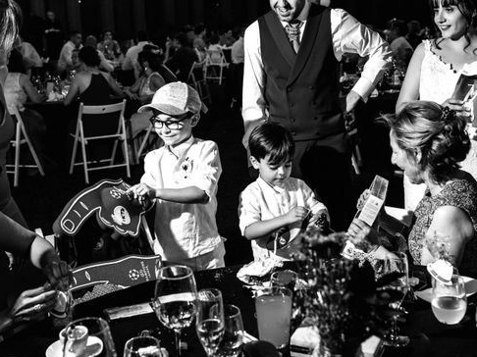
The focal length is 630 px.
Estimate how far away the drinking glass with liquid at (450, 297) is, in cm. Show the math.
Endpoints: (454, 275), (454, 325)
Physical size ≈ 13.6 cm
Size in the image = 325 − 275 = 50 px
Distance = focal length × physical size / size in the image = 630 × 13.6 / 50 = 171.4 cm
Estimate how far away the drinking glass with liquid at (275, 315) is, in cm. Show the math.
Endpoints: (278, 288), (278, 349)
Physical size ≈ 16.0 cm
Size in the image = 349 − 288 = 61 px
Distance = focal length × physical size / size in the image = 630 × 16.0 / 61 = 165.2 cm
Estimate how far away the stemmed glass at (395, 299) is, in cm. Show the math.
Endpoints: (393, 253), (393, 347)
Physical size ≈ 24.5 cm
Size in the image = 347 − 253 = 94 px
Distance = focal length × physical size / size in the image = 630 × 24.5 / 94 = 164.2 cm
